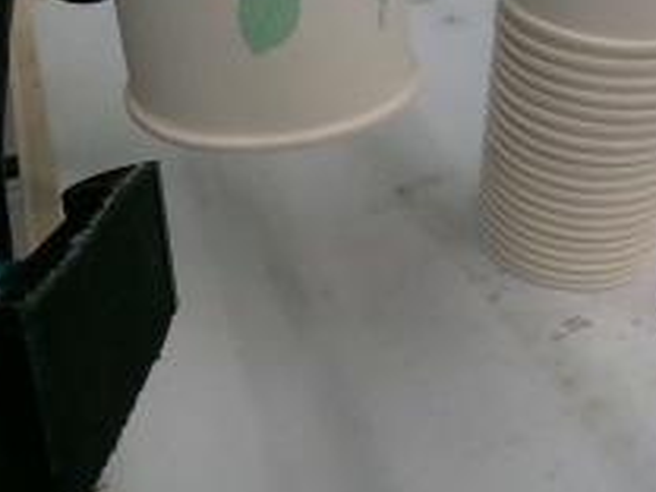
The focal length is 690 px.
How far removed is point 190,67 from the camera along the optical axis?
141 mm

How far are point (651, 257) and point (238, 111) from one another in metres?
0.178

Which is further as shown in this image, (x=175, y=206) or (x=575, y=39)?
(x=175, y=206)

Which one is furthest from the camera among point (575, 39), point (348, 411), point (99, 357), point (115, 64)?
point (115, 64)

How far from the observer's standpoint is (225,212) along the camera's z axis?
29.8 centimetres

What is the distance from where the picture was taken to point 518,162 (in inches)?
8.99

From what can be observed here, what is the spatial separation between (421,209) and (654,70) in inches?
4.67

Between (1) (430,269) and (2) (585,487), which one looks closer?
(2) (585,487)

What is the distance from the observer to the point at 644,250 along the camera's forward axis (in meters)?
0.242

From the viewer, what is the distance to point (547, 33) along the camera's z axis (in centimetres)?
19.3

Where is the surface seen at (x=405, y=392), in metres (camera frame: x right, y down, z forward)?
(0.025, 0.048, 0.223)

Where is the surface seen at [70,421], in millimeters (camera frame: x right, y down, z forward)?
(-28, 19, 78)

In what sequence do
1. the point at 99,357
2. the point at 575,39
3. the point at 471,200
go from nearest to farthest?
the point at 99,357 → the point at 575,39 → the point at 471,200

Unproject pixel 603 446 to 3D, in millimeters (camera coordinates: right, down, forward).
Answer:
(83, 60, 202)

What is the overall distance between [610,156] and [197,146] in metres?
0.131

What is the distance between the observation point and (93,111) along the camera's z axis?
36.9cm

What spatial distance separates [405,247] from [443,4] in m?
0.230

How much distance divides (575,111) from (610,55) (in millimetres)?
20

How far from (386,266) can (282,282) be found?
41 millimetres

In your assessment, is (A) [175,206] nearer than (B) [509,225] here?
No

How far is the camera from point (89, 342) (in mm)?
83

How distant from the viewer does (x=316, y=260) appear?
0.272m

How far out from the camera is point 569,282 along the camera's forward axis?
24.6 centimetres
